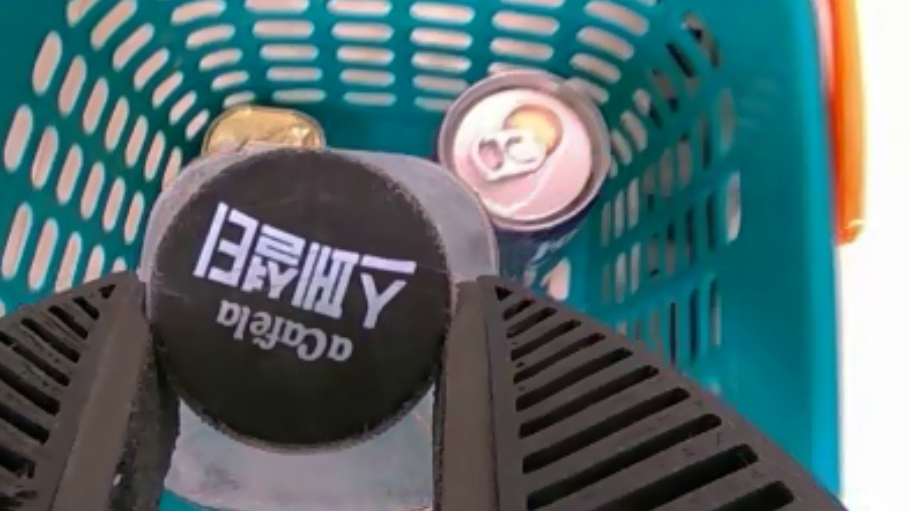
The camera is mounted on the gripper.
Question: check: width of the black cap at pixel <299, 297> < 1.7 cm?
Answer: no

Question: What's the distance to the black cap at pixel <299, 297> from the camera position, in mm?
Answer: about 113 mm

